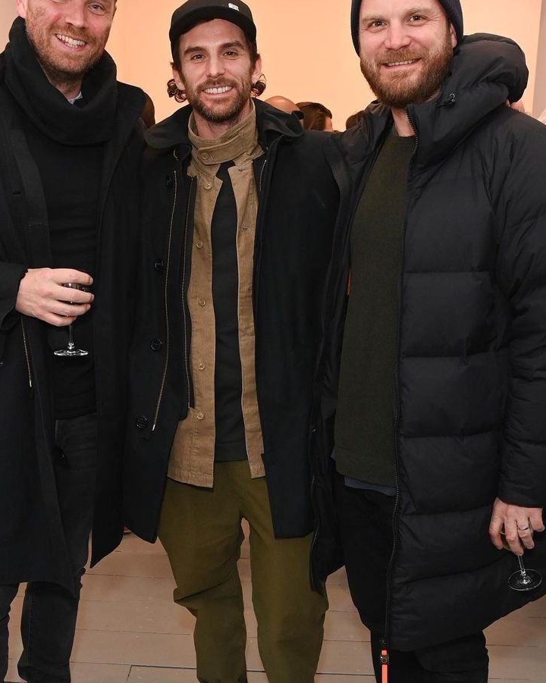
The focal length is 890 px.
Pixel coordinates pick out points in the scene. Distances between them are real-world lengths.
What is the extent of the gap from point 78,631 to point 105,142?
1.71 meters

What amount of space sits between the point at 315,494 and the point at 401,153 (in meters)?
0.77

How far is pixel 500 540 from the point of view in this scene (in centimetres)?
178

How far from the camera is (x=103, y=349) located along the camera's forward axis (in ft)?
6.53

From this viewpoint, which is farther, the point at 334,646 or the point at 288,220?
the point at 334,646

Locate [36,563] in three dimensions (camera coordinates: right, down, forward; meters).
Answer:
(-0.54, 0.51, 1.99)

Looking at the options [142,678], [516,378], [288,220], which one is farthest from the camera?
[142,678]

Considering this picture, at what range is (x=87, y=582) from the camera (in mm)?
3278

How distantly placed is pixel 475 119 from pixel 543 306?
0.37 meters

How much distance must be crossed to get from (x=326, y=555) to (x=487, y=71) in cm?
111

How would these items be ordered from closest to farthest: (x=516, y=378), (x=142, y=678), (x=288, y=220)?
(x=516, y=378), (x=288, y=220), (x=142, y=678)

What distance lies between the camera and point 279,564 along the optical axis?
2141 millimetres

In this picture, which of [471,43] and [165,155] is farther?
[165,155]

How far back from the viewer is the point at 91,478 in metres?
2.11

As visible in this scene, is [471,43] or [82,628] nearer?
[471,43]

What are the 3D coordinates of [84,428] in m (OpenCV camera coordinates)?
(-0.44, 0.21, 2.07)

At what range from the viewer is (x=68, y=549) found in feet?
6.81

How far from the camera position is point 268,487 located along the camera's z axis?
2042 mm

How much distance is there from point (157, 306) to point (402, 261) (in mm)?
645

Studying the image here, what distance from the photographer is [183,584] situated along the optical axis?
7.38 ft

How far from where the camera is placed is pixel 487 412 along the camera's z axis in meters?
1.72

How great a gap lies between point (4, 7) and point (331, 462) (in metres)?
4.21

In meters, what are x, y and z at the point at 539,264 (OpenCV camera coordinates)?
(0.48, -0.14, 1.62)
